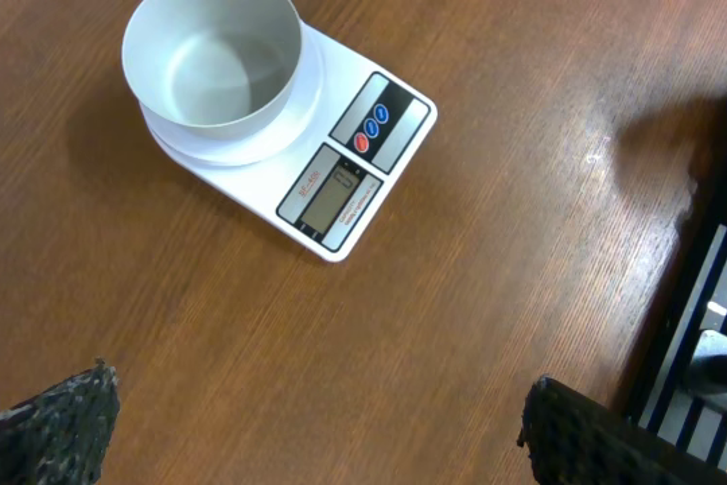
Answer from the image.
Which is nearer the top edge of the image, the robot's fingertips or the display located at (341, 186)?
the display located at (341, 186)
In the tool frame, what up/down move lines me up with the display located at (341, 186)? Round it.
4 centimetres down
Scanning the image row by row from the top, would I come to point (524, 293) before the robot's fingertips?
yes
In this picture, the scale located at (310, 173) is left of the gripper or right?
left
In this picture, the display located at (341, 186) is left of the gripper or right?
right
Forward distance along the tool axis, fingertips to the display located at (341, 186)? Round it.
approx. 25 centimetres
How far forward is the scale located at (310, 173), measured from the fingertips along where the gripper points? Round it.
approx. 25 centimetres
